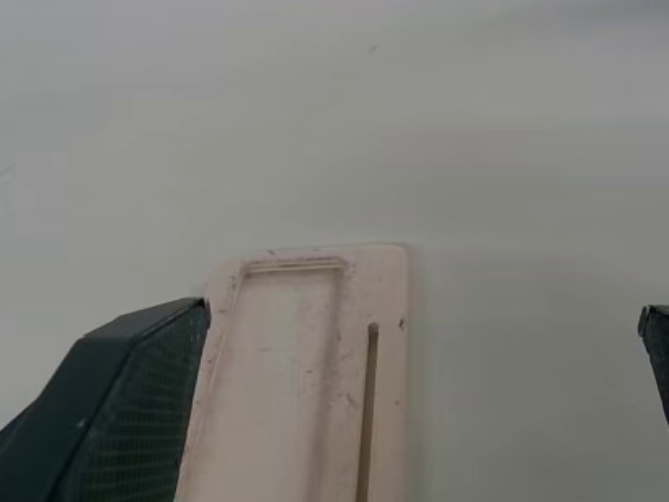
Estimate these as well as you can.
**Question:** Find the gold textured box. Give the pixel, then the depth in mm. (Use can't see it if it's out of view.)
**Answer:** can't see it

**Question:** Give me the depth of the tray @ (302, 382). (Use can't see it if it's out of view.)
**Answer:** ~161 mm

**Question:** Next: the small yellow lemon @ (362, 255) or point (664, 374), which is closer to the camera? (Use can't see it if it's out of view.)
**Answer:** can't see it

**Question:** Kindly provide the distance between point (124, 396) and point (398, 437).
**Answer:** ~86 mm

